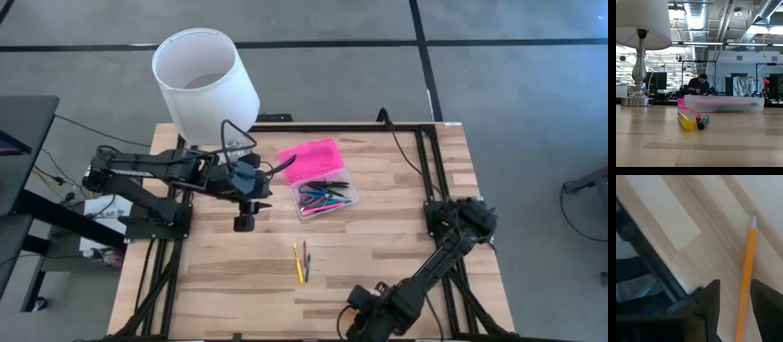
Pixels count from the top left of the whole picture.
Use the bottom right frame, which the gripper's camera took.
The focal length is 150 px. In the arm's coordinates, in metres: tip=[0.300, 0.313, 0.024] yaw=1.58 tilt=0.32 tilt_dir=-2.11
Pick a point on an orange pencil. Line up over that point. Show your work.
Orange pencil: pixel (748, 263)
Spot straight below the gripper: (742, 273)
Gap right in the picture ≈ 0.005 m
Gap up in the picture ≈ 0.010 m
Picture right, in the arm's axes = (cos(yaw), sin(yaw)) = (cos(1.58), sin(1.58)) = (-0.009, 1.000)
Picture up, in the arm's axes = (-sin(yaw), cos(yaw)) = (-1.000, -0.009)
Move = gap right × picture right + gap up × picture up = 0.005 × (-0.009, 1.000) + 0.010 × (-1.000, -0.009) = (-0.010, 0.005) m
Target = tip + move = (0.300, 0.313) + (-0.010, 0.005) = (0.290, 0.318) m
Distance to move = √((-0.010)² + 0.005²) = 0.011 m
Lined up already (within 0.02 m)? 0.011 < 0.02, so yes
